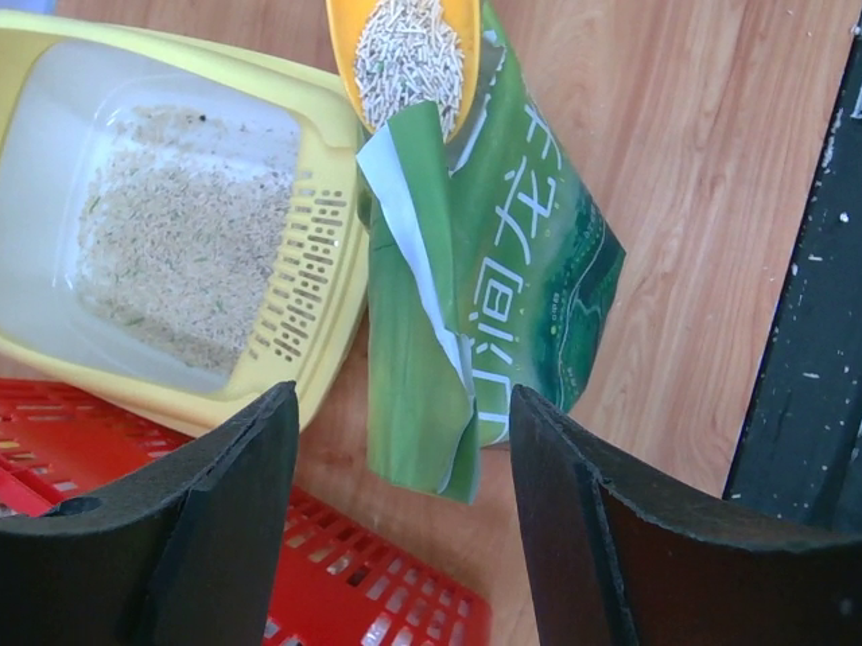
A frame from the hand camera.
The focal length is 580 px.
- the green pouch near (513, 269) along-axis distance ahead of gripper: 0.115 metres
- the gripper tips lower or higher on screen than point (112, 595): higher
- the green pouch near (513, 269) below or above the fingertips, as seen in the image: above
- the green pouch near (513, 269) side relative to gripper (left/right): right
